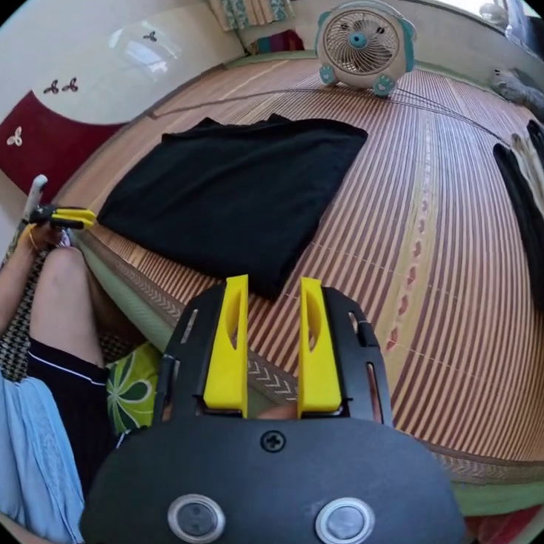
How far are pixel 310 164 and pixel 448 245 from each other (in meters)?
0.37

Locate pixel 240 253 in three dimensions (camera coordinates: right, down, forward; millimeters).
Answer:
(-65, -39, 424)

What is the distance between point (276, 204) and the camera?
0.46 meters

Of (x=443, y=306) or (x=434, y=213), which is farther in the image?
(x=434, y=213)

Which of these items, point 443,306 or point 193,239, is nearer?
point 443,306

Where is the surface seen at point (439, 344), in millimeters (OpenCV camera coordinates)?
(260, 109, 248)

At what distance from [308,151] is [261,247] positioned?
322 mm

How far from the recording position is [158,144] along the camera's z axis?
83.0cm

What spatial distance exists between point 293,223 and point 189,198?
33.5 cm

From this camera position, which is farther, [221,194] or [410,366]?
[221,194]

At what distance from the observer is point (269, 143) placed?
1.891 ft

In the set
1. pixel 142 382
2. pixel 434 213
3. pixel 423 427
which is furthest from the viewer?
pixel 142 382

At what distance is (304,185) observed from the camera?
0.46m

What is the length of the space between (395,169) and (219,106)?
1.03 m

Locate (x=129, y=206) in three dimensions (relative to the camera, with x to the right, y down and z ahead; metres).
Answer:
(-0.533, -0.249, 0.655)

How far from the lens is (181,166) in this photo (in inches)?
25.71

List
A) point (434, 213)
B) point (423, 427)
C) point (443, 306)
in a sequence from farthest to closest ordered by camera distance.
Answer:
1. point (434, 213)
2. point (443, 306)
3. point (423, 427)

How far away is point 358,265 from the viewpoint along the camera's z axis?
346 mm

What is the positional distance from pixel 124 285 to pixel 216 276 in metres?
0.34

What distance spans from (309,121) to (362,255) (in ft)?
1.56

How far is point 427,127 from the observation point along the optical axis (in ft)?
1.57

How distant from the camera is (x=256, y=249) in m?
0.42

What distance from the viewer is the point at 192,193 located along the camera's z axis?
56.5cm
